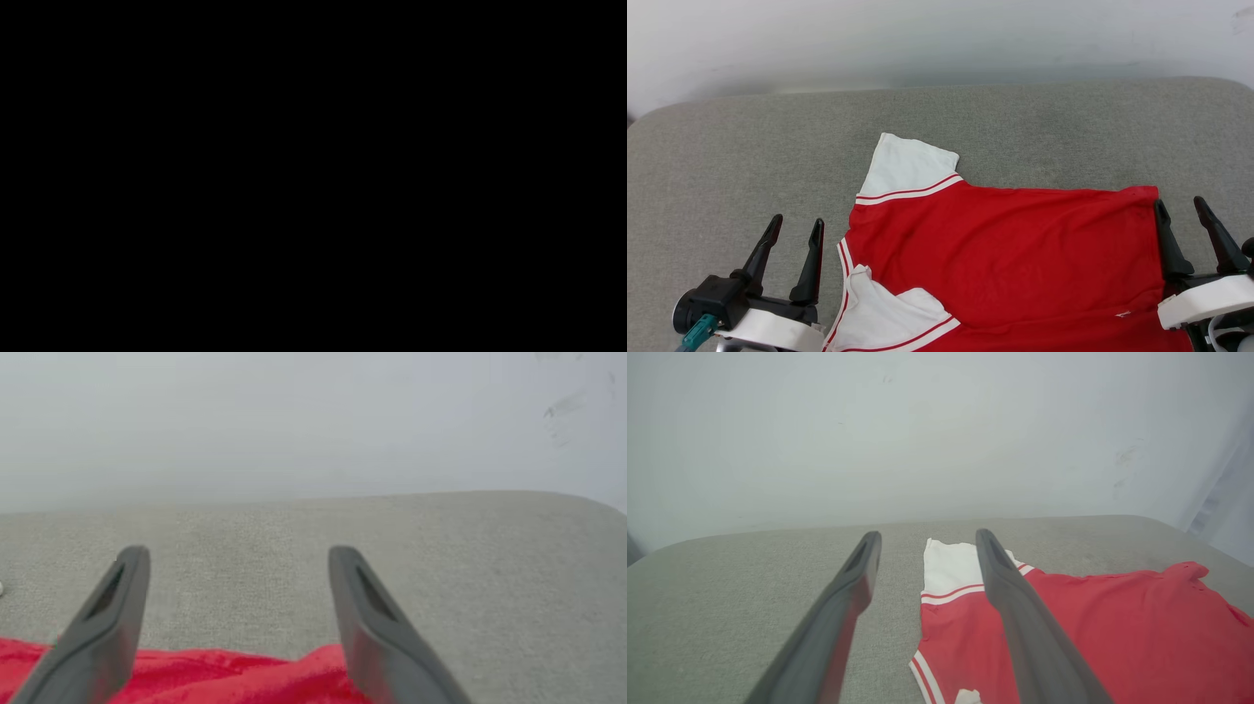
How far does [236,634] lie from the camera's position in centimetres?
29.6

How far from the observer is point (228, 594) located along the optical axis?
0.330m

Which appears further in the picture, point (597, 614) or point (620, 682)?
point (597, 614)

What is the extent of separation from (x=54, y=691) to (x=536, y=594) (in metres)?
0.341

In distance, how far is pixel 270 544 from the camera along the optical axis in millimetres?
392

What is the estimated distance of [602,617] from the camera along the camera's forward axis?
12.89 inches

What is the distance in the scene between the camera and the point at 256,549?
1.257ft

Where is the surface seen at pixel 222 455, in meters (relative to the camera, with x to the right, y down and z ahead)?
(-0.126, -0.102, 0.625)

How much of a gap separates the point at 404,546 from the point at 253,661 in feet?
0.583

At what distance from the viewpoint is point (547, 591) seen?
0.347 m

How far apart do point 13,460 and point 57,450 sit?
0.256ft

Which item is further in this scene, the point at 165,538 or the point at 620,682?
the point at 165,538

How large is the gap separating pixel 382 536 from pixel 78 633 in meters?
0.346

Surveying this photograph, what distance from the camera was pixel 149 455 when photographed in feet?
2.026

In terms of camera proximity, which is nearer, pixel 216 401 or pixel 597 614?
pixel 597 614

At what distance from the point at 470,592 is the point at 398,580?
0.160 ft

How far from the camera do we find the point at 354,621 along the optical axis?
0.300 feet

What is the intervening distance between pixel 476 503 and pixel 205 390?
34.9cm

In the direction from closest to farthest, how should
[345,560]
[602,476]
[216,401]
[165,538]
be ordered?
[345,560] → [165,538] → [216,401] → [602,476]

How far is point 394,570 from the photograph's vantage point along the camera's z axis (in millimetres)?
361

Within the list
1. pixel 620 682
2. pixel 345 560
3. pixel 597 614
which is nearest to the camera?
pixel 345 560

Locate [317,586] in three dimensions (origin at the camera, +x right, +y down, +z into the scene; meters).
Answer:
(0.002, 0.043, 0.342)

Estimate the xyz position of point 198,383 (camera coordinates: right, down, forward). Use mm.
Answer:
(-148, -186, 570)
